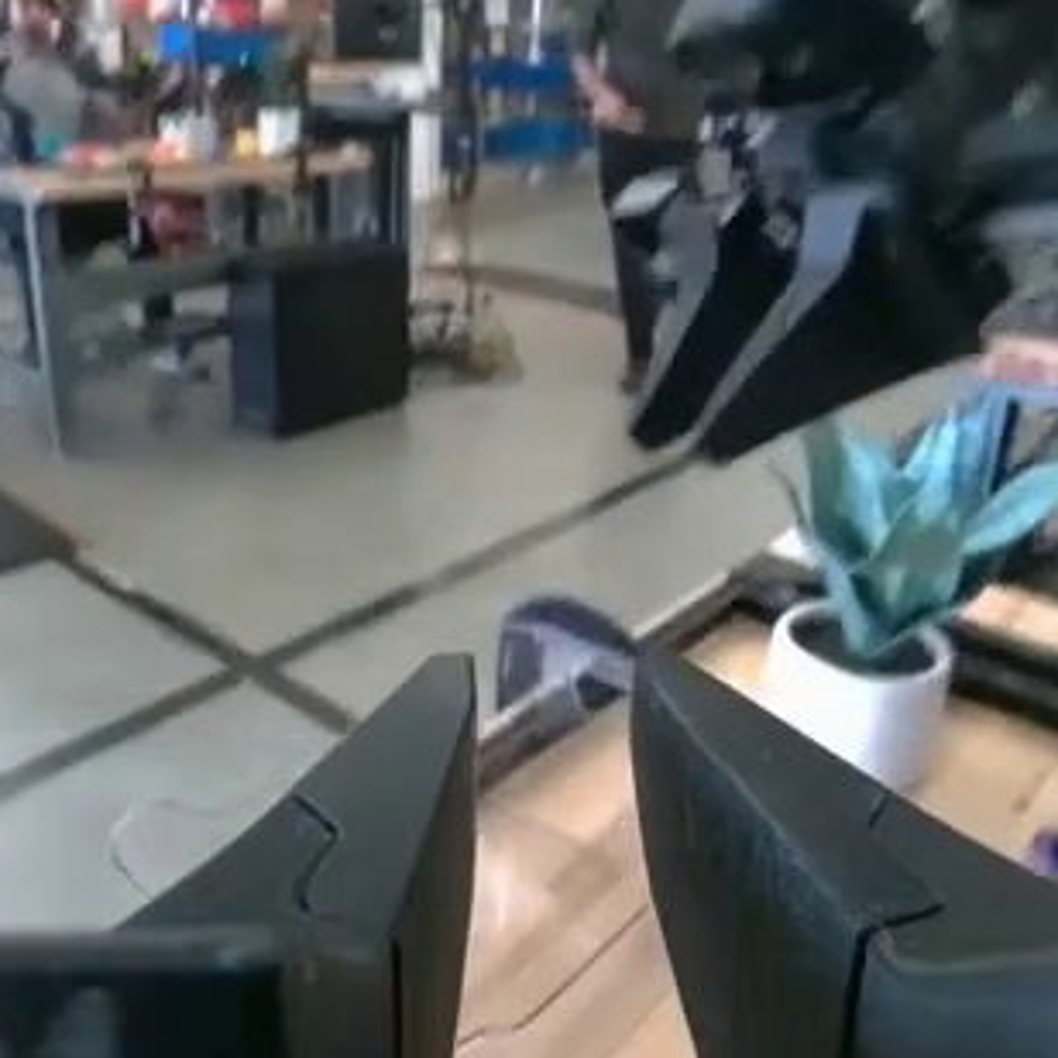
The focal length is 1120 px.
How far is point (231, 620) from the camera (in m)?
2.626
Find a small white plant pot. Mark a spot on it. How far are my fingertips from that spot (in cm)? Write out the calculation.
Where the fingertips would meet: pixel (567, 709), depth ~ 11.0 cm
Small white plant pot: pixel (874, 716), depth ~ 61.4 cm
Forward = object depth - fingertip depth = 61.4 - 11.0 = 50.4 cm
Right of the fingertips ~ 21.6 cm
Down from the fingertips ~ 9.2 cm
Distance = sqrt(forward**2 + right**2 + down**2) = sqrt(50.4**2 + 21.6**2 + 9.2**2) = 55.6 cm
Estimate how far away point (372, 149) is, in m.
4.013
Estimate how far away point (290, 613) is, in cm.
267.5
